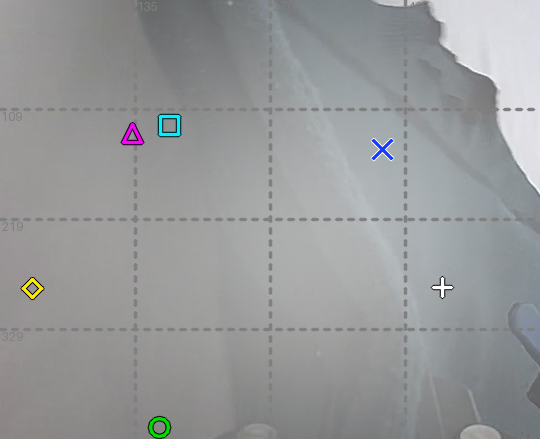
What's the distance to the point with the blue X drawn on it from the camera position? 237 millimeters
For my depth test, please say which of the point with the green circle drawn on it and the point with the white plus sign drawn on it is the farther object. the point with the white plus sign drawn on it
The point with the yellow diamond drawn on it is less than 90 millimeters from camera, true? no
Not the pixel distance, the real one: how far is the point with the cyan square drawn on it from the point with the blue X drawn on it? 108 millimeters
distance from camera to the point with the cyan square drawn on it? 177 millimeters
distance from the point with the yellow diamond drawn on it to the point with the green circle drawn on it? 56 millimeters
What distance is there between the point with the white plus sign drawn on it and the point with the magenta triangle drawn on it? 167 millimeters
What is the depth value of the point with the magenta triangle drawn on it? 166 millimeters
